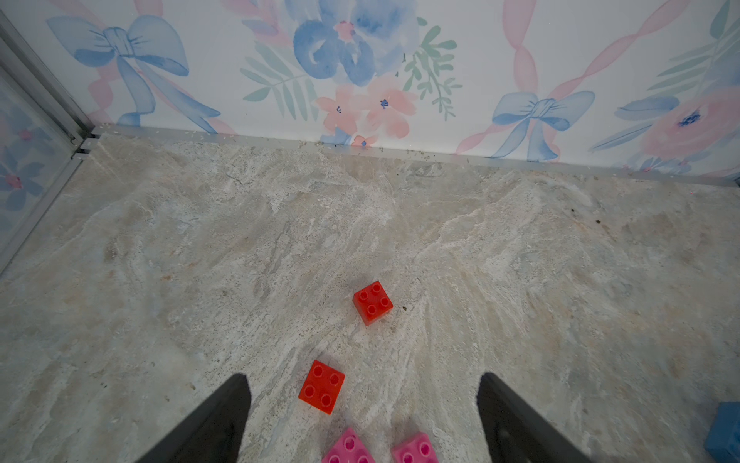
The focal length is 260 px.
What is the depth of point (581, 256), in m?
0.35
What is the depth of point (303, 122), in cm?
39.7
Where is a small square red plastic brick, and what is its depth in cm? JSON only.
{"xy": [322, 386], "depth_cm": 22.8}
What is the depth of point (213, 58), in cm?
32.6
